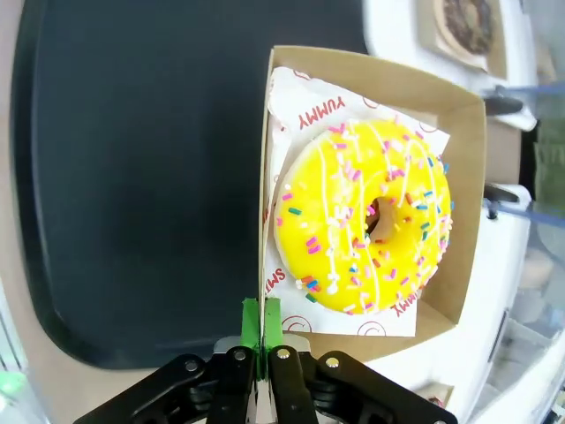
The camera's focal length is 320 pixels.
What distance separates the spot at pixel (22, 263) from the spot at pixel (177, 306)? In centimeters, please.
Roughly 12.6 cm
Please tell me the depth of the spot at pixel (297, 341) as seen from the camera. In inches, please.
Roughly 4.5 in
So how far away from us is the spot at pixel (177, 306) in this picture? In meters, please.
Roughly 0.229 m
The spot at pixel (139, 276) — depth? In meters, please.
Roughly 0.214 m
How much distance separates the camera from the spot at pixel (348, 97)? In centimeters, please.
Roughly 13.0 cm
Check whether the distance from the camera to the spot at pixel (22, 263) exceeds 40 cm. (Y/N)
N
